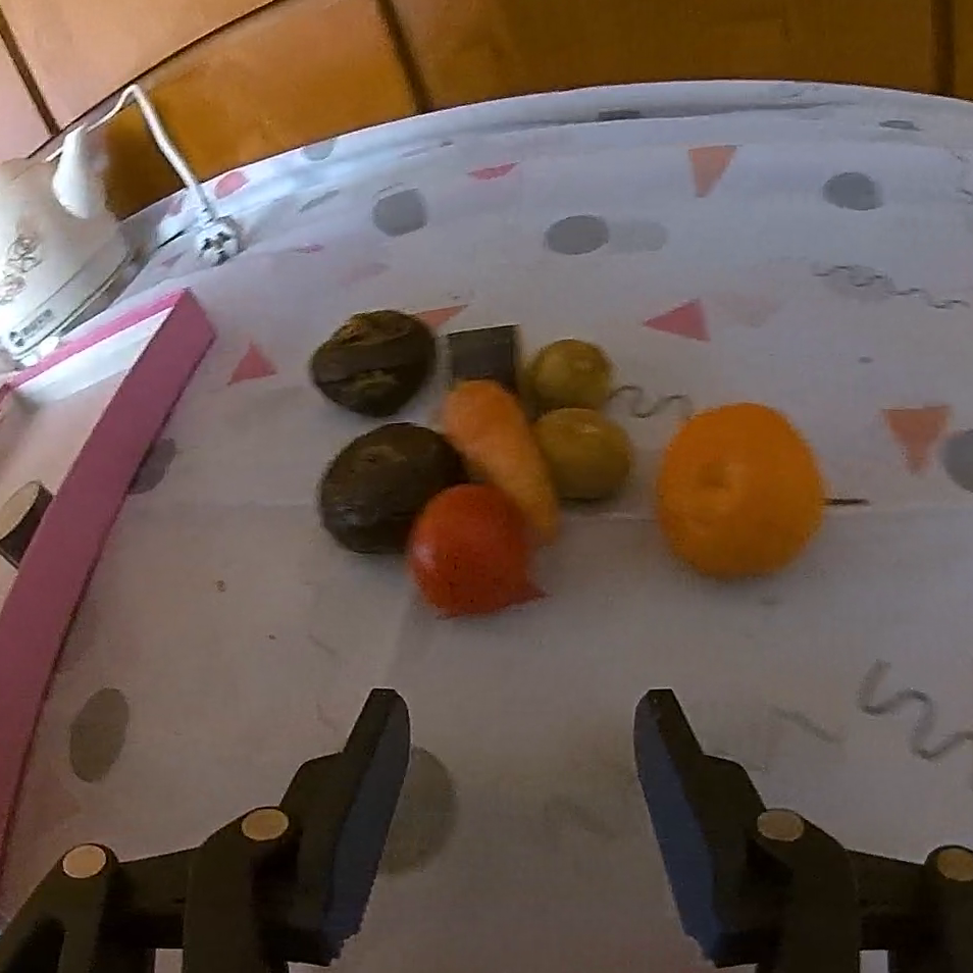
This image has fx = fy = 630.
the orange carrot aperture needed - 16 millimeters
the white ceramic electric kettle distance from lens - 343 millimeters
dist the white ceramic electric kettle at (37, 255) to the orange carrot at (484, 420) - 449 millimeters
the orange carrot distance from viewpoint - 162 millimeters
